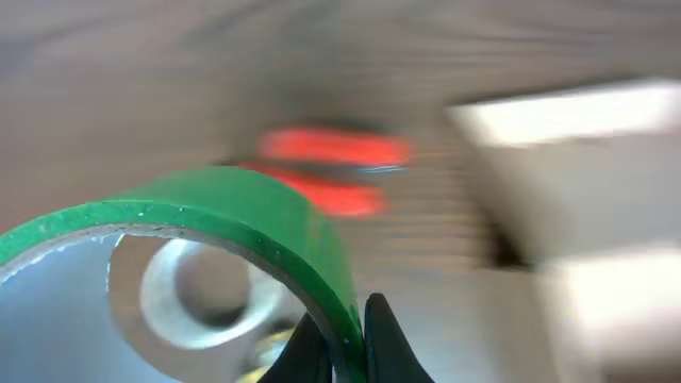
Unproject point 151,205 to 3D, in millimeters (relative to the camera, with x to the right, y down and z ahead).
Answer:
(-35, 3, 63)

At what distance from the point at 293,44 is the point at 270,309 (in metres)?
0.264

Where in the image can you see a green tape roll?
(213, 207)

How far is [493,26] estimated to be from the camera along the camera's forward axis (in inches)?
13.32

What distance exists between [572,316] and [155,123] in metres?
0.421

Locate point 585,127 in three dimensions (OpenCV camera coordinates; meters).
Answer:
(0.226, -0.060, 0.320)

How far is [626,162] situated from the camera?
31.3 centimetres

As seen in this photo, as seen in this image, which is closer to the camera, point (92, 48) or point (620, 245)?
point (620, 245)

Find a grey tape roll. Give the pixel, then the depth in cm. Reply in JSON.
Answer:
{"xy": [197, 293], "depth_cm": 29.0}

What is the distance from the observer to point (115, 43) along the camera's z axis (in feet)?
1.171

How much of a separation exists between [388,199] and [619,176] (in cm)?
21.0

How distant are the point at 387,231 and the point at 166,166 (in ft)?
0.704

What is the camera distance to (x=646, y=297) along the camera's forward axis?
301 mm

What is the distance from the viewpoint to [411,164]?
0.330 metres

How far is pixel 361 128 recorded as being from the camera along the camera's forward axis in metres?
0.337

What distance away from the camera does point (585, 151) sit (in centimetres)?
31.5

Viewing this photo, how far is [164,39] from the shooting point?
36.0 centimetres
